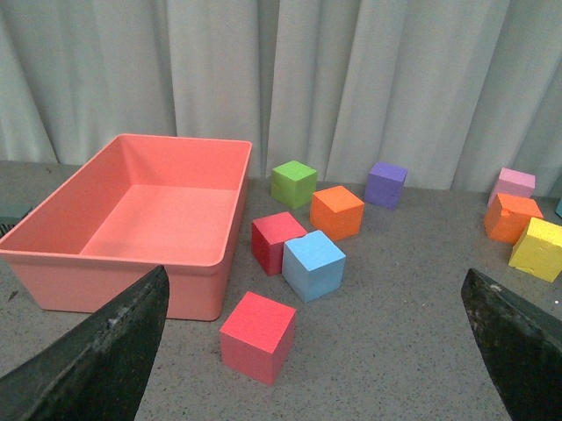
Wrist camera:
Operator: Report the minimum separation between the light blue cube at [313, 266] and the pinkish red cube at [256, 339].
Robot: about 6 centimeters
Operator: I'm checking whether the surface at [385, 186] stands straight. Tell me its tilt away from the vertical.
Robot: about 5°
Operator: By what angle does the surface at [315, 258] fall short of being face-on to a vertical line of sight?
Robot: about 3°
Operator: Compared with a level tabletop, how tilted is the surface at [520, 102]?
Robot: about 88°
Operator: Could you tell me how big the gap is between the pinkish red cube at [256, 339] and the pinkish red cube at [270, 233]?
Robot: about 9 centimeters
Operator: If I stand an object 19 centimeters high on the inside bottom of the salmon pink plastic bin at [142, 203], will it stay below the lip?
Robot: no
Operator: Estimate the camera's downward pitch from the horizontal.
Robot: about 32°
